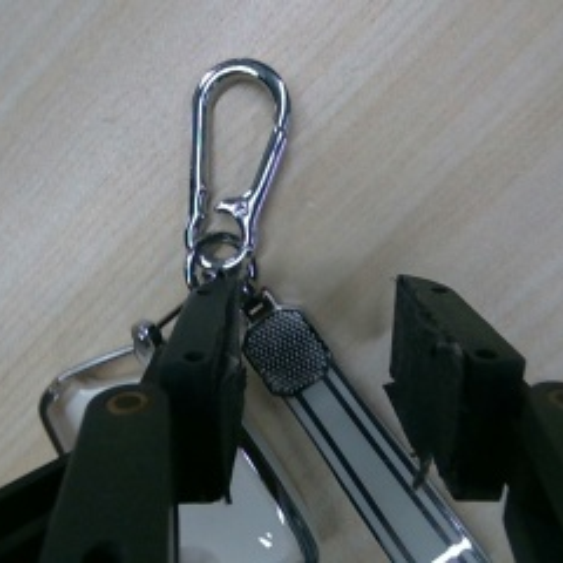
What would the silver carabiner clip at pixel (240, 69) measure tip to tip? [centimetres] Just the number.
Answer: 4.6
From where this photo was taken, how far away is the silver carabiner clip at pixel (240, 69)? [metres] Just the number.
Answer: 0.111
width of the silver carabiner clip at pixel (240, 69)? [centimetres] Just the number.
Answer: 1.8
